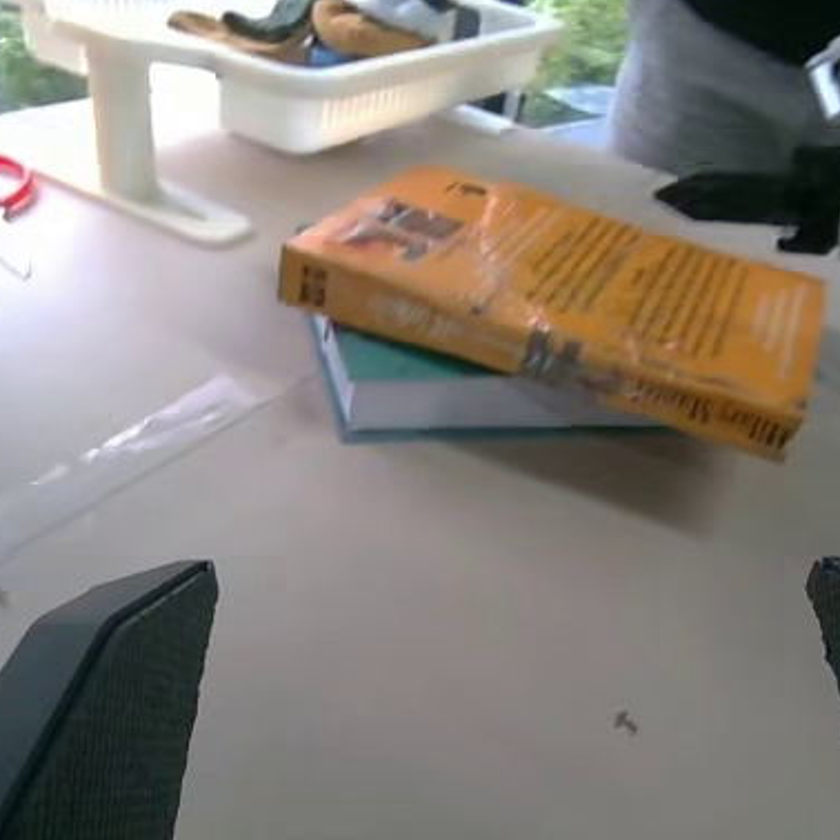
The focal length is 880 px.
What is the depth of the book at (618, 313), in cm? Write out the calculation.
Actual size ≈ 22.2 cm
Opposite edges: (321, 221), (811, 374)
Apparent size = √((811 - 321)² + (374 - 221)²) = 513 px
Distance from the camera = focal length × actual size / apparent size = 880 × 22.2 / 513 = 38.1 cm
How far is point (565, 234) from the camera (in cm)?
43.0
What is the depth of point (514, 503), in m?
0.369
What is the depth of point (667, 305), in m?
0.390
